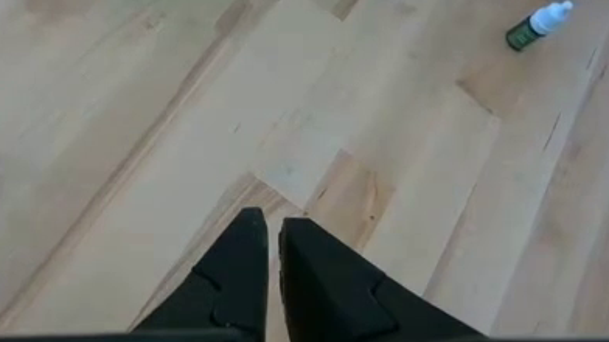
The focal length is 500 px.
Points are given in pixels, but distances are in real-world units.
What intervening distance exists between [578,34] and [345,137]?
22.5cm

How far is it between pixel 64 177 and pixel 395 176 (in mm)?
198

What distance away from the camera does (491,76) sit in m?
0.376

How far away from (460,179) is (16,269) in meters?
0.270

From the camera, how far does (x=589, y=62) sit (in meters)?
0.412

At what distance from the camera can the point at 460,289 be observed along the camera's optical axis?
0.322 m

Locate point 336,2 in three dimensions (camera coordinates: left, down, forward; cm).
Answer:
(-2.1, -11.7, 34.9)

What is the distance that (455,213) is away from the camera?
335mm

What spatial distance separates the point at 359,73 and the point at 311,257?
0.886 ft

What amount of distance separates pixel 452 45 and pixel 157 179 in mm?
231

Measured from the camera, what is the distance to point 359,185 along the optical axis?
12.50 inches

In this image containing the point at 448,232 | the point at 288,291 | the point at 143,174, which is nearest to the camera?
the point at 288,291

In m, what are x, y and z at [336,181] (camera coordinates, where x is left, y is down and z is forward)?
(-0.018, 0.006, 0.313)

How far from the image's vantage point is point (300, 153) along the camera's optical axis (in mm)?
310

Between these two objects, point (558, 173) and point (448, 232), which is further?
point (558, 173)

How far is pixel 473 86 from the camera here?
1.208ft

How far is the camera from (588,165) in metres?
0.382

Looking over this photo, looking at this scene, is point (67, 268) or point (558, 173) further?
point (558, 173)

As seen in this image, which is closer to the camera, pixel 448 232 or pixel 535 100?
pixel 448 232

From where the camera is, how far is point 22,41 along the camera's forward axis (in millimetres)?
268

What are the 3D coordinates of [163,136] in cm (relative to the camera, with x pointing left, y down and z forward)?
(8.2, -2.0, 28.3)

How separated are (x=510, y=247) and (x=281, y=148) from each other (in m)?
0.159

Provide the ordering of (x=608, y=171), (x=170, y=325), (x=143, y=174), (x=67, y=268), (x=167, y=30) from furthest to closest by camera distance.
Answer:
(x=608, y=171) → (x=167, y=30) → (x=143, y=174) → (x=67, y=268) → (x=170, y=325)
